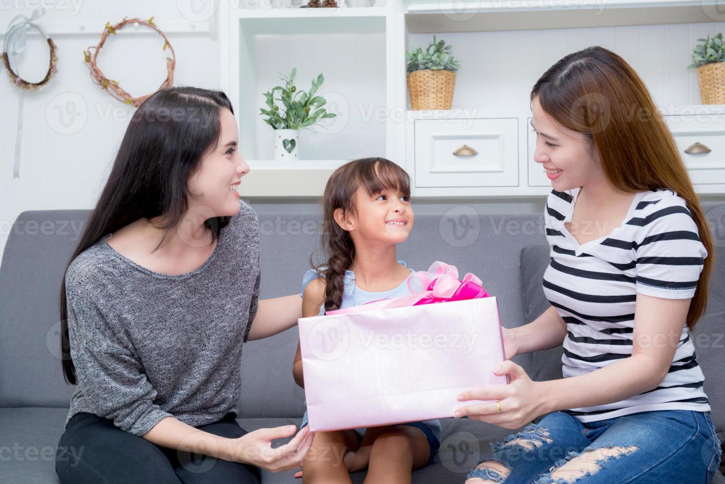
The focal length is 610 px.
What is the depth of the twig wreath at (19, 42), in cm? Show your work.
Edges: (35, 9), (35, 90)
Physical size ≈ 32.0 cm
Size in pixels = 90 - 9 = 81 px
Distance from the camera = focal length · physical size / size in pixels = 610 · 32.0 / 81 = 241.0 cm
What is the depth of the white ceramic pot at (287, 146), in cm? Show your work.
Edges: (286, 128), (286, 160)
Physical size ≈ 11.1 cm
Size in pixels = 160 - 128 = 32 px
Distance from the camera = focal length · physical size / size in pixels = 610 · 11.1 / 32 = 211.6 cm
